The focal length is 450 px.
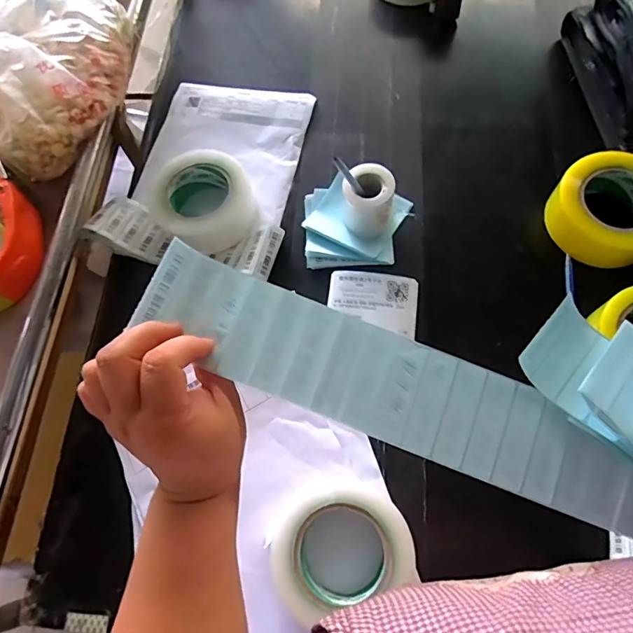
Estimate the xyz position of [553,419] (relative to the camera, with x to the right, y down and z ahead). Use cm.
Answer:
(16.3, 7.1, 31.0)

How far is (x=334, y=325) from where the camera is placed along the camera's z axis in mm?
312

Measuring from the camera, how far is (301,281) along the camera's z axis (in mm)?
555

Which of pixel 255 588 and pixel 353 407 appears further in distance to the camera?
pixel 255 588

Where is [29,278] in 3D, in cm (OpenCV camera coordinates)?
(-33.7, -4.5, 52.9)

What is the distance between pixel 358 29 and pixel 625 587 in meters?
0.762

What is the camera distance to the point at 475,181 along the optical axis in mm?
585

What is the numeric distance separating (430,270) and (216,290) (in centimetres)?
30.3

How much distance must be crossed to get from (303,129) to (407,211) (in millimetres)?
198

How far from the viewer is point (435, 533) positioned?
0.443 m

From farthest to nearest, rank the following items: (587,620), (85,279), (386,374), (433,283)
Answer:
(85,279)
(433,283)
(386,374)
(587,620)

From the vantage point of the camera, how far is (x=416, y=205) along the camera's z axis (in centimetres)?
57.6

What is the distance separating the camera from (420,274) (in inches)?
21.04

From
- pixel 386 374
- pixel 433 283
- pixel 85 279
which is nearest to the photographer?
pixel 386 374

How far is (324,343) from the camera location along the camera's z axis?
309 mm

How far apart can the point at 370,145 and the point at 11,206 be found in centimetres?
44.6

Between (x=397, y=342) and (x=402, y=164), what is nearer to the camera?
(x=397, y=342)

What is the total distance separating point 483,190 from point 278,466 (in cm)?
42.4

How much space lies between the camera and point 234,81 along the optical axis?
681mm

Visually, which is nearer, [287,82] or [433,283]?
[433,283]

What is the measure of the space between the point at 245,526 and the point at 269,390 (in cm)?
23.3

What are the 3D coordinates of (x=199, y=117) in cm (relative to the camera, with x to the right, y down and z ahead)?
(-16.9, -28.7, 64.8)

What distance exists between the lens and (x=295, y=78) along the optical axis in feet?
2.218
